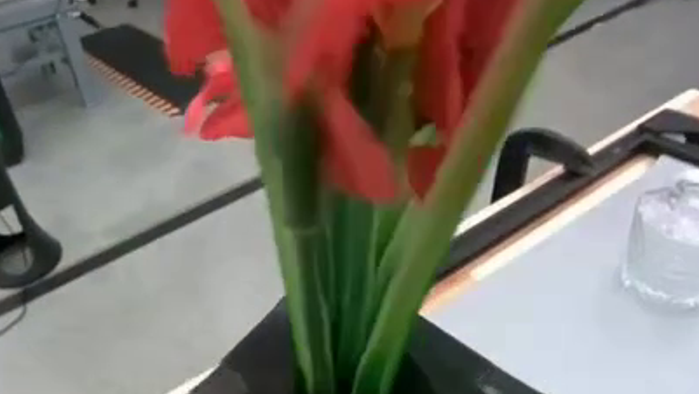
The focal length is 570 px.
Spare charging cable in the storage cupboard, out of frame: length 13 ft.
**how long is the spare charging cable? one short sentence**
The spare charging cable is 13 ft long.

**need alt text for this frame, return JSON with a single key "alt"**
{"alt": "Blurry close-up of red flowers on green stems, with a light-topped table and a clear glass object to the right"}

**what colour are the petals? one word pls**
Red

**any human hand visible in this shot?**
No, none visible.

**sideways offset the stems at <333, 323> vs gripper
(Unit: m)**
0.004 to the left

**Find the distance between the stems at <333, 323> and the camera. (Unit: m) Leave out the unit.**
0.079

